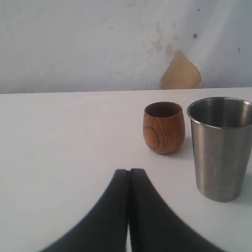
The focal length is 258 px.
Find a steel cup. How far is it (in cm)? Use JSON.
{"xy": [223, 147], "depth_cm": 30.4}
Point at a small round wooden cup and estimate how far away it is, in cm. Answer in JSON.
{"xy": [163, 127], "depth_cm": 42.1}
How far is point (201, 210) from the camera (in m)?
0.342
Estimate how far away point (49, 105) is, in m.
0.693
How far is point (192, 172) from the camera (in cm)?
41.1
